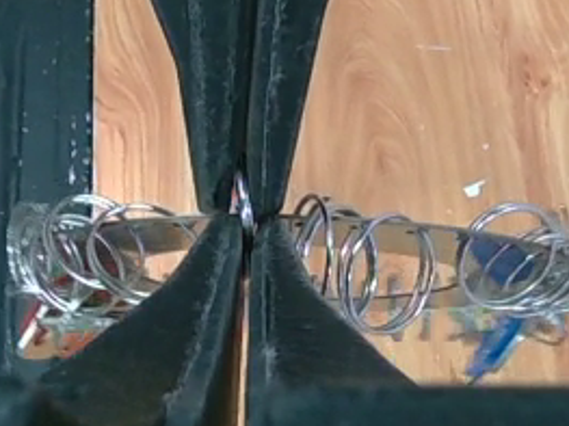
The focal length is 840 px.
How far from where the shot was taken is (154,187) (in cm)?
49.6

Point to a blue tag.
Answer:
(496, 342)

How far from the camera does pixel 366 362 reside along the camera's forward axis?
8.7 cm

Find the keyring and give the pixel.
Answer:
[379, 254]

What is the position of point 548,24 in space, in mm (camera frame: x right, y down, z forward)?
(171, -122, 533)

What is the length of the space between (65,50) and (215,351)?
17.96 inches

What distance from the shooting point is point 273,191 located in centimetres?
14.0

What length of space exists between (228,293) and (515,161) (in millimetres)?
431

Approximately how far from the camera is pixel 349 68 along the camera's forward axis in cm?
51.9

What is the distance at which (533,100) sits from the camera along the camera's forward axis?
1.709 feet

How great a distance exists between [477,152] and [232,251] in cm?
40.7

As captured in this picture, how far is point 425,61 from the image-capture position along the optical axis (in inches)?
20.59

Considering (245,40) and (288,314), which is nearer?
(288,314)

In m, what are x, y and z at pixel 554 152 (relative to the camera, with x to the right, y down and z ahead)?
(0.166, -0.038, 0.514)

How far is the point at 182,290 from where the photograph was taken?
0.108 meters

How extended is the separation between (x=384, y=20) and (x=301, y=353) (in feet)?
1.523

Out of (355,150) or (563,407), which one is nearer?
(563,407)

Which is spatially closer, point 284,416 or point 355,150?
point 284,416

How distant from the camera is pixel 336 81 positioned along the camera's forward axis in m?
0.517
